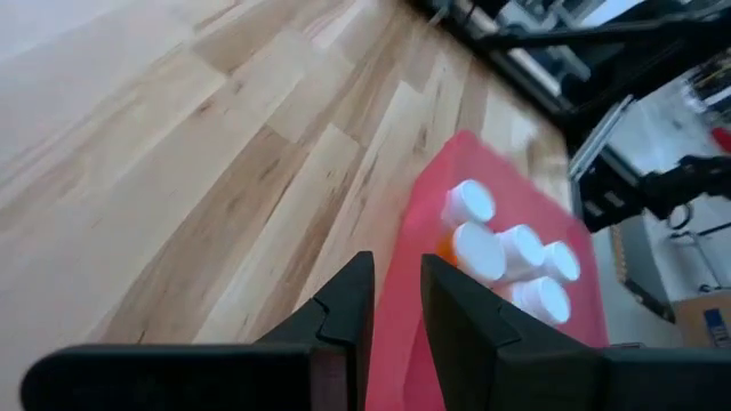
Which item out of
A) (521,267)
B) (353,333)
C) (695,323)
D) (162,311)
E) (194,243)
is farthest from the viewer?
(695,323)

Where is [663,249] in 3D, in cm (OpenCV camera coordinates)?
(260.1, 35.8, 322.5)

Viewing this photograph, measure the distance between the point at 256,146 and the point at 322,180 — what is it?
59 millimetres

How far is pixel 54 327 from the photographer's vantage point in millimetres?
174

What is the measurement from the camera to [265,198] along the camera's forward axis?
0.270 meters

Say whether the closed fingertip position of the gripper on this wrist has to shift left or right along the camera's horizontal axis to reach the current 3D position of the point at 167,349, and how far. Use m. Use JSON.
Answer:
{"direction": "left", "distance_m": 0.030}

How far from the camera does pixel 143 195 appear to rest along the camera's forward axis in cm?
22.4

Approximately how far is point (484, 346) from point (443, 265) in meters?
0.034

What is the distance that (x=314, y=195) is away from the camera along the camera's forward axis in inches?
11.61

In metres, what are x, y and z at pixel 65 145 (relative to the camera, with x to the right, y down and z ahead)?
(-0.176, -0.037, 0.213)

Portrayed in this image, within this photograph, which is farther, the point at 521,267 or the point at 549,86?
the point at 549,86

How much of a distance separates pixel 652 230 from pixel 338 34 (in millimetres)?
3904

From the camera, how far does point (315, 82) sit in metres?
0.359

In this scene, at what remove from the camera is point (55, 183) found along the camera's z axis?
7.94 inches

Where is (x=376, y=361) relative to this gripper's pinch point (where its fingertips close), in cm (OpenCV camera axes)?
(-0.5, 7.9, 12.8)

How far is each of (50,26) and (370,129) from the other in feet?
0.823

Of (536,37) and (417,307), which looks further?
(536,37)

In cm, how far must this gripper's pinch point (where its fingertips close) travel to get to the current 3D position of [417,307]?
12.6

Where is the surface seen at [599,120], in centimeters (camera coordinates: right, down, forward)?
(38.6, -14.8, 61.2)

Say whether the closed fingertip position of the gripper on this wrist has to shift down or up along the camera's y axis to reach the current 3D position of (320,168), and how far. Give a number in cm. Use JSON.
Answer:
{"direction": "up", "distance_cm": 5.3}

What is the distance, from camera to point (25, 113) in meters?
0.209

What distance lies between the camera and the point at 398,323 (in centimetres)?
23.9

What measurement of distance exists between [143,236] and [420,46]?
1.441 feet

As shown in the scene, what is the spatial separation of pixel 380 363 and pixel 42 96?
0.857ft

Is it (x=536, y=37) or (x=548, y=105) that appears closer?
(x=536, y=37)

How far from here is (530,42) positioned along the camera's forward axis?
56.9cm

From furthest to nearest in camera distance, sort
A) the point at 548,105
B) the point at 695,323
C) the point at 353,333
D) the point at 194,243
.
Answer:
the point at 695,323 → the point at 548,105 → the point at 194,243 → the point at 353,333
